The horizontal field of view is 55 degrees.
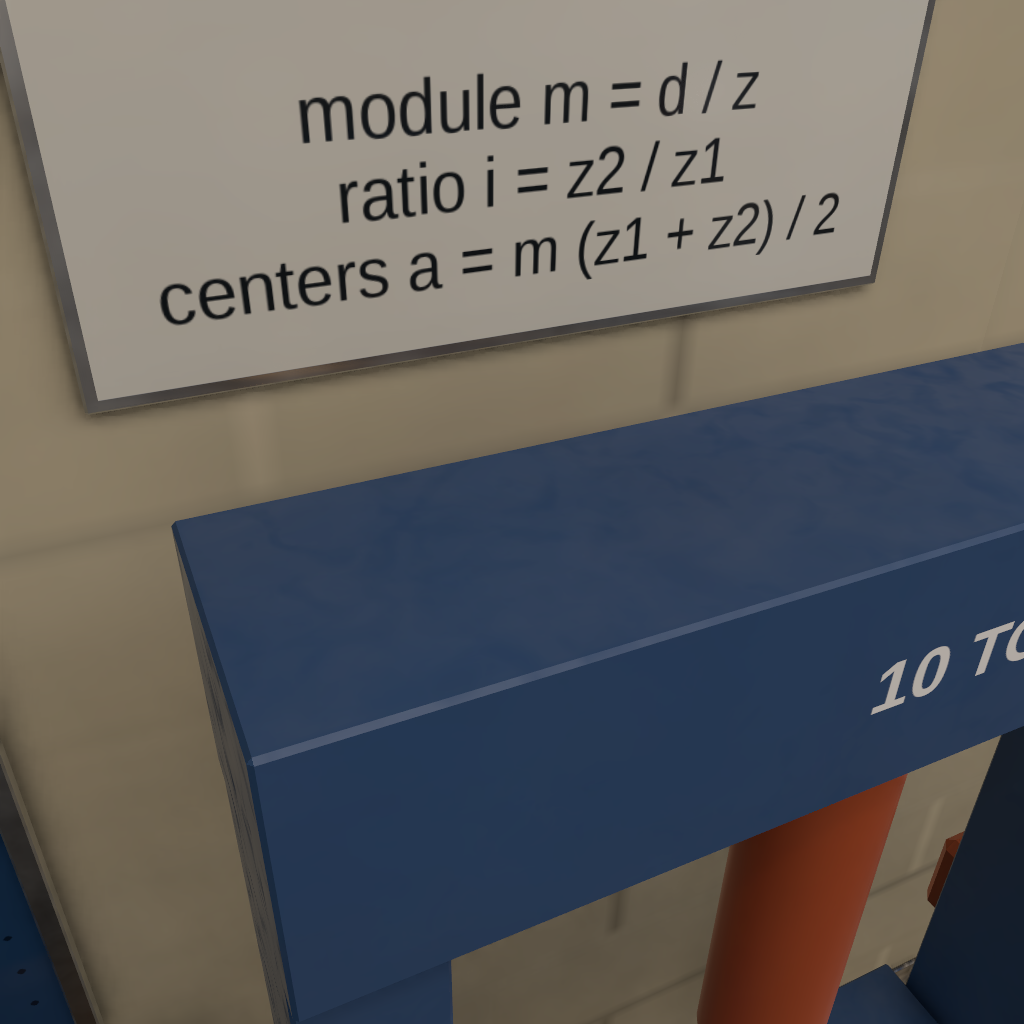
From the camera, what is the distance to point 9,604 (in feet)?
2.454

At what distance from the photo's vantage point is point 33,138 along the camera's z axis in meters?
0.595

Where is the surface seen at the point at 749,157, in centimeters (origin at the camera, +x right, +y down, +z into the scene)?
(19.8, -29.6, 81.9)

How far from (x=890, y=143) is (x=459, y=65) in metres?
0.422

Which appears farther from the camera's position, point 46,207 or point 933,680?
point 46,207

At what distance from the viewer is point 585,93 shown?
0.730 metres

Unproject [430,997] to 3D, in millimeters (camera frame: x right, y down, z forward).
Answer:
(-36, 212, 428)

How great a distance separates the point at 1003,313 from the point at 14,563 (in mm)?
1003

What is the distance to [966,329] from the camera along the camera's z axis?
106.0 centimetres

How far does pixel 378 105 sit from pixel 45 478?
35.6 centimetres

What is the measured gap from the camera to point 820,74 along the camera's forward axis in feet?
2.654

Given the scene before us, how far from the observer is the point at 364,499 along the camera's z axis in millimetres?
428

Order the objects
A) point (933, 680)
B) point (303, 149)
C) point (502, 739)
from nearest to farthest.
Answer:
point (502, 739), point (933, 680), point (303, 149)

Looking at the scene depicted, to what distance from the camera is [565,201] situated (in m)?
0.767

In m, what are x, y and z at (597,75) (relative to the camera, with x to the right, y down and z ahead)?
(0.063, -0.323, 0.727)

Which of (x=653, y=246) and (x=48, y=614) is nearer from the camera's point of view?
(x=48, y=614)

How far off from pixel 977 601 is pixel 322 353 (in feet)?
1.619

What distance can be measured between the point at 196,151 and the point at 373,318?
17.2 centimetres

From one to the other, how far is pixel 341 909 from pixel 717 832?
0.567ft

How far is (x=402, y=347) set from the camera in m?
0.769

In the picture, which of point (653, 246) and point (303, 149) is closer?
point (303, 149)

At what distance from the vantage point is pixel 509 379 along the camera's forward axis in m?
0.841

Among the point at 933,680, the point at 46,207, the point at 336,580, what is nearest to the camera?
the point at 336,580
